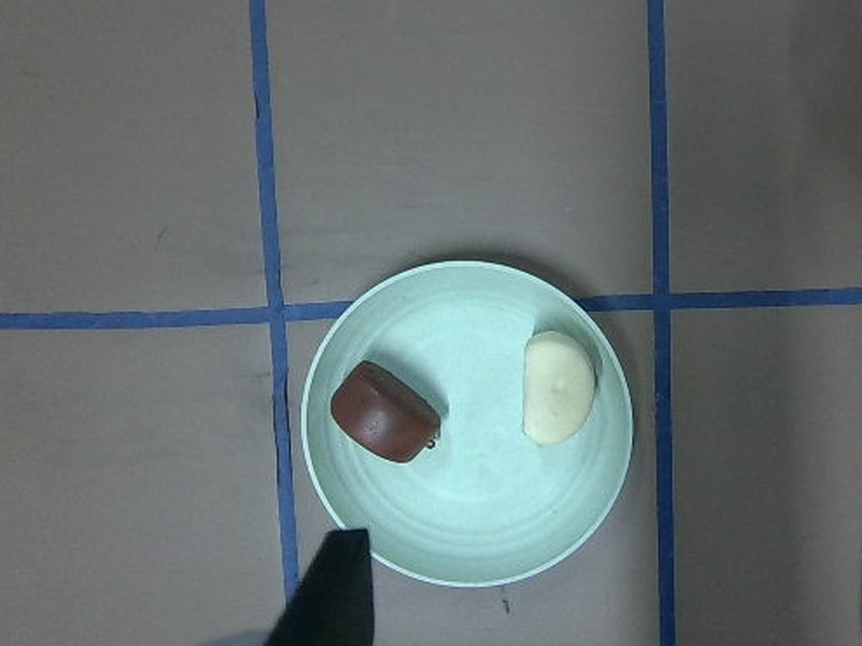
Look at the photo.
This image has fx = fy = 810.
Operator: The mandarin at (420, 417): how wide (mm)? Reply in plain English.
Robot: I can't tell, because I don't see any mandarin.
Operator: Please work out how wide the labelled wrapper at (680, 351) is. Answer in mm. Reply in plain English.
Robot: I can't spot any labelled wrapper.
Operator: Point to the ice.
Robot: I don't see the ice anywhere in the frame.
